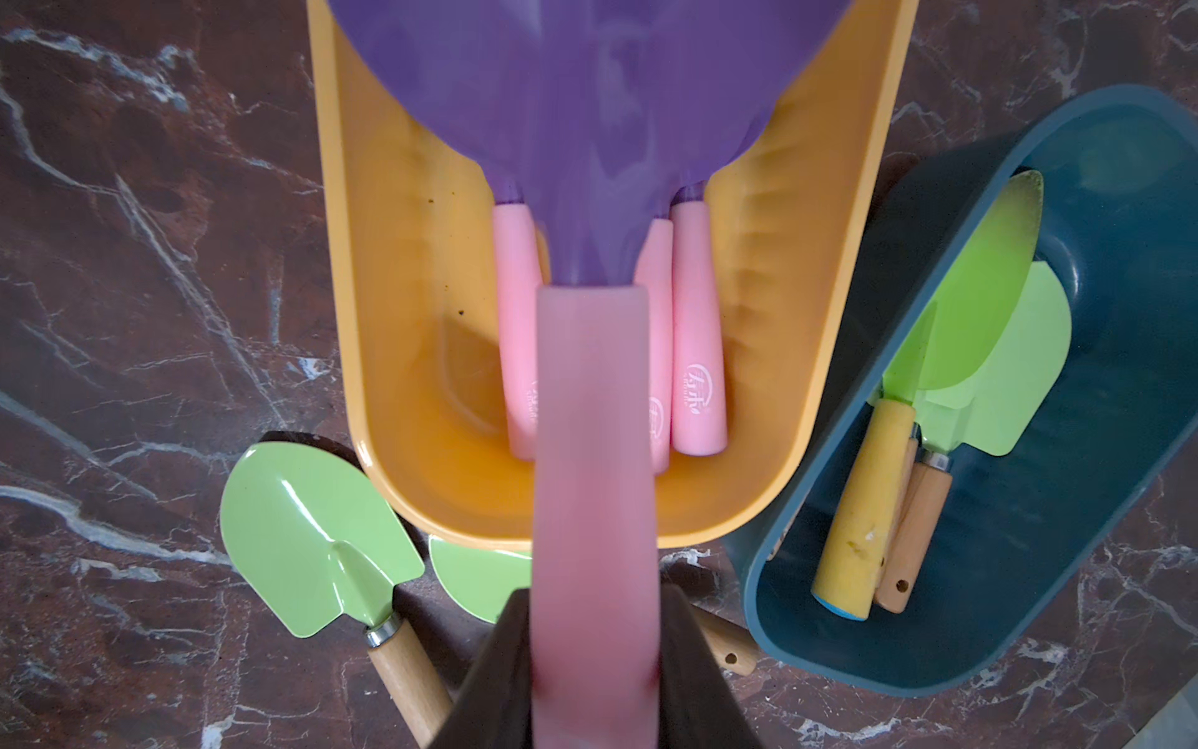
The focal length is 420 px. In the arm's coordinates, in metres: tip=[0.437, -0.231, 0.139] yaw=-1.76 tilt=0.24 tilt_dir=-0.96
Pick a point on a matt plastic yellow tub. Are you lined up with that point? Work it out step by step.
Matt plastic yellow tub: pixel (405, 193)
Going straight down, the gripper lands at: (554, 403)
Error right in the picture ≈ -0.054 m
Error up in the picture ≈ 0.090 m
Picture right, in the arm's axes = (cos(yaw), sin(yaw)) = (cos(-1.76), sin(-1.76)) = (-0.188, -0.982)
Picture up, in the arm's axes = (-sin(yaw), cos(yaw)) = (0.982, -0.188)
Move = error right × picture right + error up × picture up = -0.054 × (-0.188, -0.982) + 0.090 × (0.982, -0.188) = (0.099, 0.036) m
Target = tip + move = (0.437, -0.231) + (0.099, 0.036) = (0.536, -0.195) m
Length of the move = √(0.099² + 0.036²) = 0.105 m
Lined up (within 0.02 m)? 0.105 ≥ 0.02, so no
